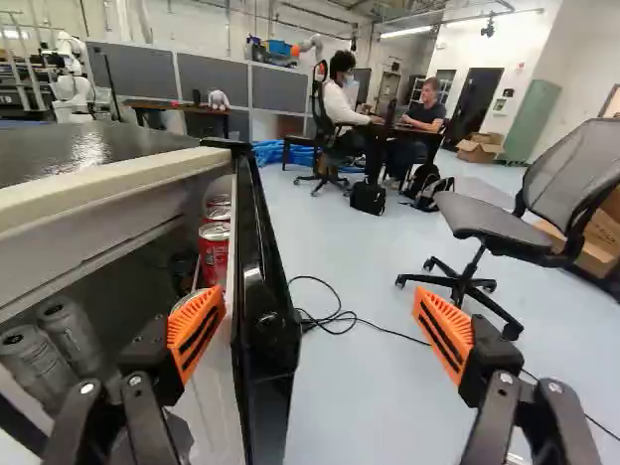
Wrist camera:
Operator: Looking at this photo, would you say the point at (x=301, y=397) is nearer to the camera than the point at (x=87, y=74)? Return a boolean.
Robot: true
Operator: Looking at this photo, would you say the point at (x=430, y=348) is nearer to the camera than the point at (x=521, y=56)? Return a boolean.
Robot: true
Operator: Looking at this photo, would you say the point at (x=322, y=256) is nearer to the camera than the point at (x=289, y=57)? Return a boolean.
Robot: true
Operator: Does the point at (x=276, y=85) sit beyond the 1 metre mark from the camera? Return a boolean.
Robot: true
